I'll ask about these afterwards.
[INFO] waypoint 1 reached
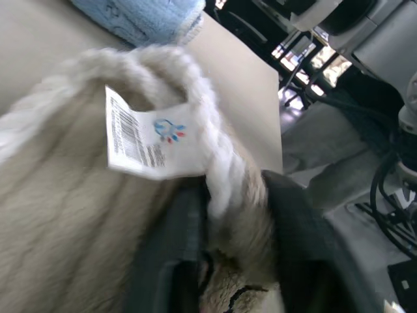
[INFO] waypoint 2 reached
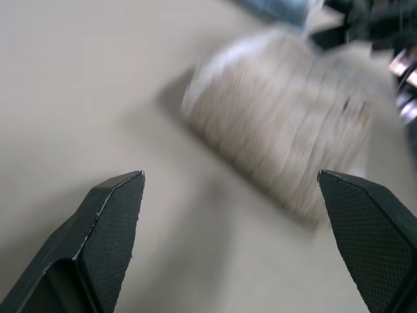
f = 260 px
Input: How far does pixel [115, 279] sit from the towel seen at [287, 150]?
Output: 9.9 cm
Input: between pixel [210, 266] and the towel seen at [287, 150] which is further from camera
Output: the towel seen at [287, 150]
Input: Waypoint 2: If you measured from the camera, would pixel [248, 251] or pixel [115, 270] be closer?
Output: pixel [115, 270]
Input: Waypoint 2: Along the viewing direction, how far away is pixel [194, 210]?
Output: 11.6 cm
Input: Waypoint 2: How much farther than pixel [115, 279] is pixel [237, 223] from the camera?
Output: 5.0 cm
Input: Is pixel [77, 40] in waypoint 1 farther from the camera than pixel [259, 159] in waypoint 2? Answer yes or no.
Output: yes
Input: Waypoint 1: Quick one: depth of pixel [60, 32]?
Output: 20.7 cm
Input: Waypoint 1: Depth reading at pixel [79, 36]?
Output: 21.9 cm
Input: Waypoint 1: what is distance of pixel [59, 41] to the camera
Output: 19.9 cm
